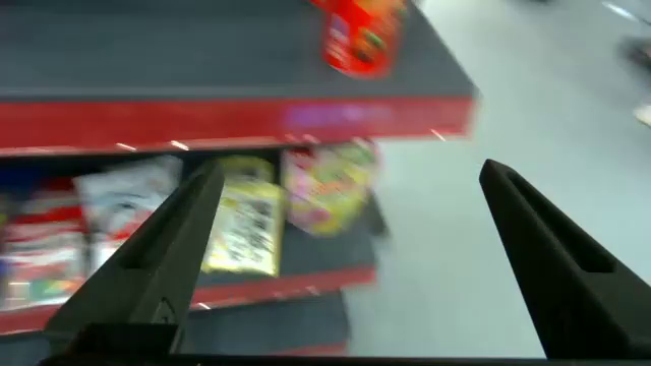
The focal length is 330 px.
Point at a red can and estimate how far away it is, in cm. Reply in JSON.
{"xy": [362, 29], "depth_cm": 28.9}
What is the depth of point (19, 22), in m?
0.323
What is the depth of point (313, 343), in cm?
95.2
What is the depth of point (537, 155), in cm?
173.8
